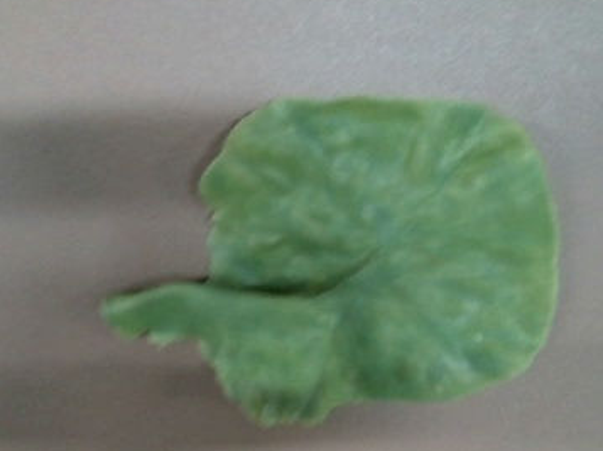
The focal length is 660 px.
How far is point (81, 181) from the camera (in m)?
0.210
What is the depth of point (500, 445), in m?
0.222
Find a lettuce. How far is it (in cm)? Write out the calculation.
Location: (380, 259)
Opposite edges: (325, 101), (333, 410)
Size in the image = √((333 − 325)² + (410 − 101)²) = 309 px
Physical size ≈ 10.0 cm
Depth = focal length × physical size ÷ size in the image = 660 × 10.0 ÷ 309 = 21.4 cm
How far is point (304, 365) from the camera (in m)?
0.212
